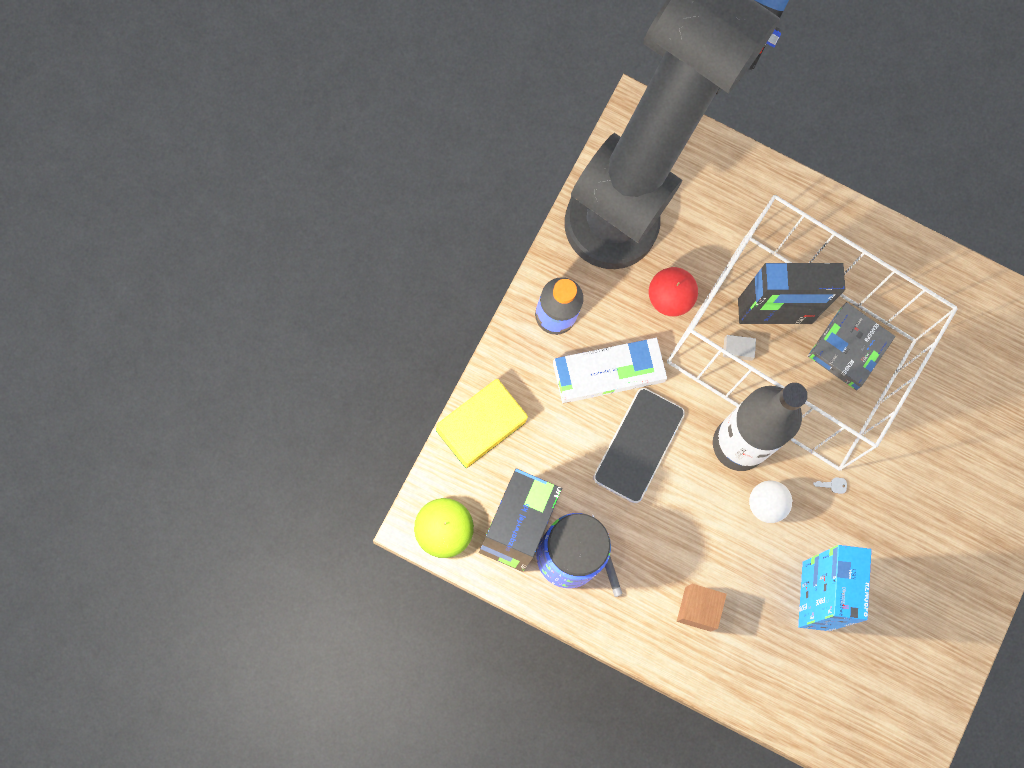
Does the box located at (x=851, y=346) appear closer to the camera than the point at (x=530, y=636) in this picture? yes
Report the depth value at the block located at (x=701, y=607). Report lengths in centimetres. around 209 centimeters
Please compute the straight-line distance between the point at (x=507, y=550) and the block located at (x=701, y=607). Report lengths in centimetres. around 28 centimeters
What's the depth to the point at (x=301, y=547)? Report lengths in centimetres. around 280 centimeters
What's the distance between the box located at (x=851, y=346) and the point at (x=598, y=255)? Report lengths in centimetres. around 37 centimeters
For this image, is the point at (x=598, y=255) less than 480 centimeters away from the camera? yes
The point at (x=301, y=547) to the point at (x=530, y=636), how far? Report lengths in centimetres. around 43 centimeters
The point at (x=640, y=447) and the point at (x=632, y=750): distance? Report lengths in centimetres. around 80 centimeters
